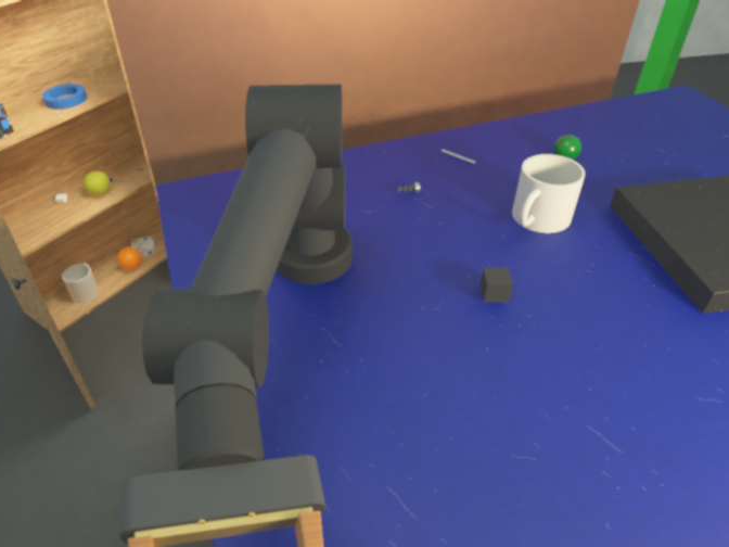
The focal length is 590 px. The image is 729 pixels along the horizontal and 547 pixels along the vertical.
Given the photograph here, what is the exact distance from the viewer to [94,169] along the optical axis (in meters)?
1.875

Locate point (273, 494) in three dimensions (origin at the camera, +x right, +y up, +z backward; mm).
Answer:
(-65, -157, -413)

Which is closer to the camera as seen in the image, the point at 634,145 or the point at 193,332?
the point at 193,332

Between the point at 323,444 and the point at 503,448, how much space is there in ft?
0.603

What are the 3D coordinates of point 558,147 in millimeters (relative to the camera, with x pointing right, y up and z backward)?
(321, 211, -1011)

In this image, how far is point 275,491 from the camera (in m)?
0.415

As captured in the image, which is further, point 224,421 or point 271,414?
point 271,414

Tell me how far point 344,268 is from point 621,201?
42.9cm

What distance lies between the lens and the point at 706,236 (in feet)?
2.693

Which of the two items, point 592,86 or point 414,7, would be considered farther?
point 592,86

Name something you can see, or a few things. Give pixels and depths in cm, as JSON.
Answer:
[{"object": "ball", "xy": [567, 147], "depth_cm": 100.1}, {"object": "box", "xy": [716, 241], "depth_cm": 81.2}, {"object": "mug", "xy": [546, 198], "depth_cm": 84.4}, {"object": "block", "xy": [496, 284], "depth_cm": 75.1}]

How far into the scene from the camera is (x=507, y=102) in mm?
1376

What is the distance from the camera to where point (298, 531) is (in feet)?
1.346

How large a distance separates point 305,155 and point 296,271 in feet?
0.772

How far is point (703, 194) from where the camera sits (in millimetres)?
893

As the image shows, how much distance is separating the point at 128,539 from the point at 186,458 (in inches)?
2.48

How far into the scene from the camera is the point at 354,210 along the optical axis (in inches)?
36.26

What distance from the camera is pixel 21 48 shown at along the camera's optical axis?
5.029ft
